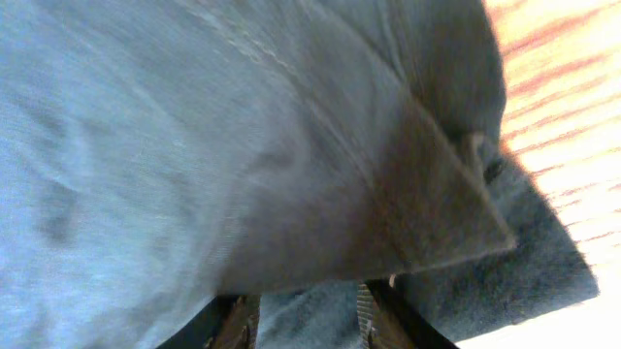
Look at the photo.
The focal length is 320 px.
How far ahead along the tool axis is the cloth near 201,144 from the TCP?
Approximately 1.8 centimeters.
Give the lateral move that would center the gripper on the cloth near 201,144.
Something like 3.2 centimeters to the left.
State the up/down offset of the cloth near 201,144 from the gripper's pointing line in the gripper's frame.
Should be 3.9 centimeters up.
